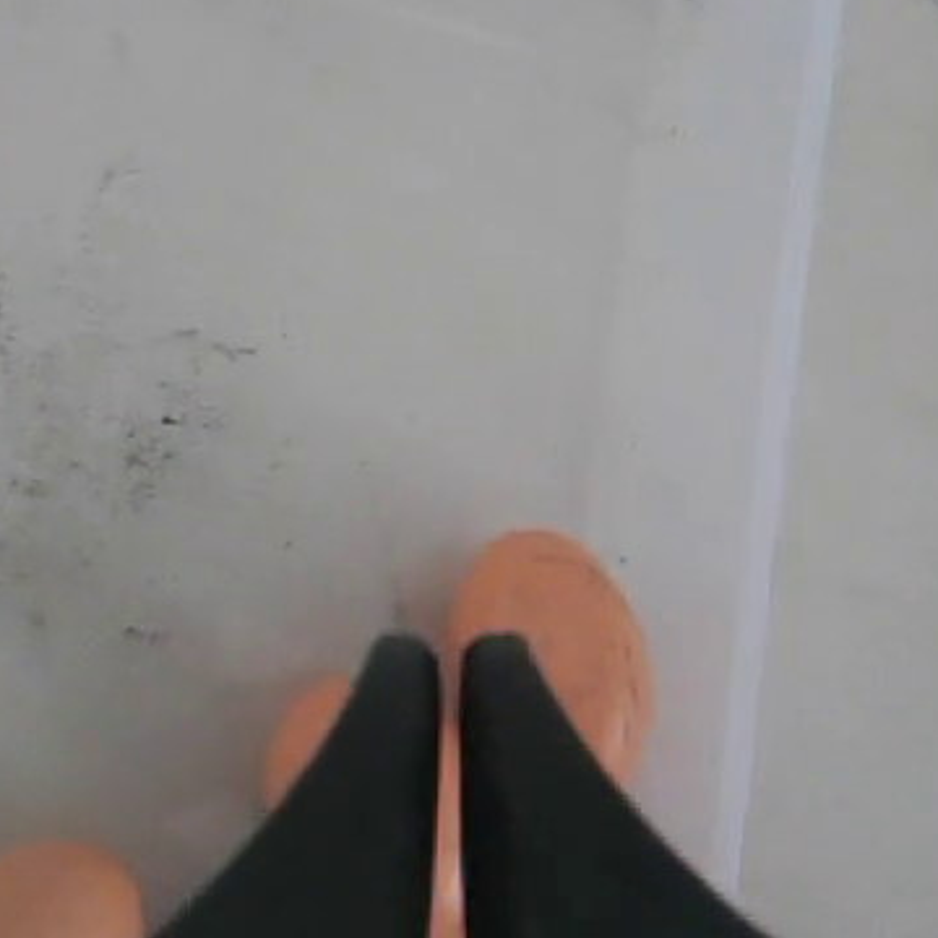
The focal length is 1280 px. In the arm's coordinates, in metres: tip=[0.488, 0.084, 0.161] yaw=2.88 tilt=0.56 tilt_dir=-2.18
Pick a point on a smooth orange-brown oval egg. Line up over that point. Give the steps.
Smooth orange-brown oval egg: pixel (540, 587)
Going straight down, the gripper lands at: (289, 648)
Offset right in the image ≈ 0.046 m
Offset up in the image ≈ 0.014 m
Image right, in the arm's axes = (cos(yaw), sin(yaw)) = (cos(2.88), sin(2.88)) = (-0.966, 0.259)
Image up, in the arm's axes = (-sin(yaw), cos(yaw)) = (-0.259, -0.966)
Move = offset right * image right + offset up * image up = 0.046 * (-0.966, 0.259) + 0.014 * (-0.259, -0.966) = (-0.048, -0.002) m
Goal = tip + move = (0.488, 0.084) + (-0.048, -0.002) = (0.440, 0.082) m
Length of the move = sqrt((-0.048)^2 + (-0.002)^2) = 0.048 m
Lined up to begin with (within 0.02 m)? 0.048 >= 0.02, so no
